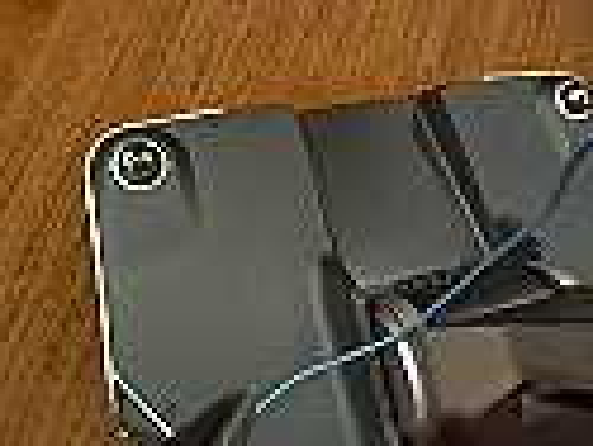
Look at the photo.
**I need to know which of the spot at pixel (305, 83) and the spot at pixel (320, 225) is farther from the camera.**
The spot at pixel (305, 83).

**From where this photo was taken, how far away is the spot at pixel (353, 410)?**
15.3 in.

**Depth to the spot at pixel (557, 35), please.**
36.6 in.

**Need depth of the spot at pixel (277, 177) from the camera.**
18.3 in.

**Find the distance between the spot at pixel (566, 211) and the camera.**
20.1 in.

**How far away does the spot at pixel (287, 125) sit from the point where this was shot?**
19.0 in.

**how far apart the spot at pixel (566, 211) and the spot at pixel (353, 410)**
14.0 in.

